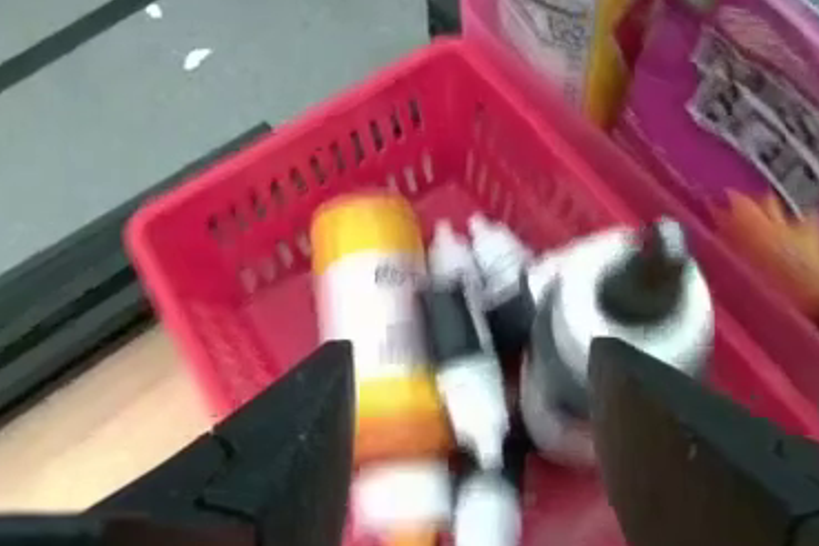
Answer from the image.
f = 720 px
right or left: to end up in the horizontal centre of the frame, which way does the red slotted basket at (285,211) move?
right
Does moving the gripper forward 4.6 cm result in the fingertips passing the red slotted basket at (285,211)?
no
